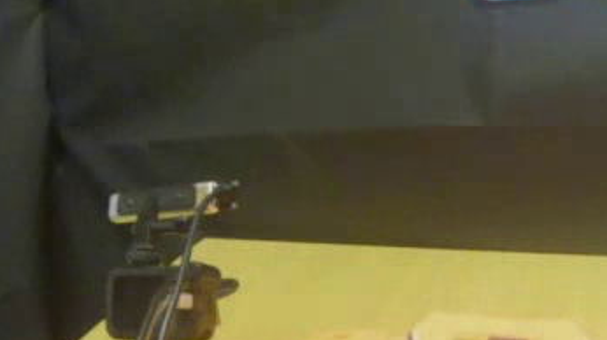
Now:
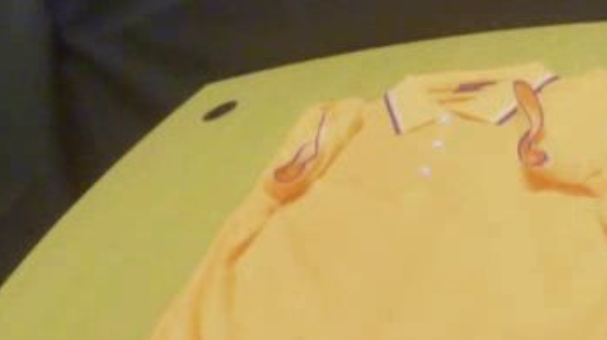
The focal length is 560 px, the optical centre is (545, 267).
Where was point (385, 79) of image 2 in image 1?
[405, 304]
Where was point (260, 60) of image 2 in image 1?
[266, 228]
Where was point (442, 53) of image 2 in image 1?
[466, 272]
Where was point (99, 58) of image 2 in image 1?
[95, 173]
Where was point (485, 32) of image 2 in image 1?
[508, 246]
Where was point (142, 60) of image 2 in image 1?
[141, 190]
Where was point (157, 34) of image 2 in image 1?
[158, 164]
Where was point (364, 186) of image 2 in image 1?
out of view
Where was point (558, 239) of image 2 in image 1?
out of view
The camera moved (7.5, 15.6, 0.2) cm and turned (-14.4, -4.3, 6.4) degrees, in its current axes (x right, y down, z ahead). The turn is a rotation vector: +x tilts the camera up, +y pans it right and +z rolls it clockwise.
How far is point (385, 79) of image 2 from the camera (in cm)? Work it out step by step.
Same point in image 1: (405, 304)
Lens distortion: too large to triangulate
Estimated depth ≈ 62.5 cm
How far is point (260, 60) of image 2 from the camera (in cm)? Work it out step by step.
Same point in image 1: (266, 228)
Lens distortion: too large to triangulate
Estimated depth ≈ 75.4 cm
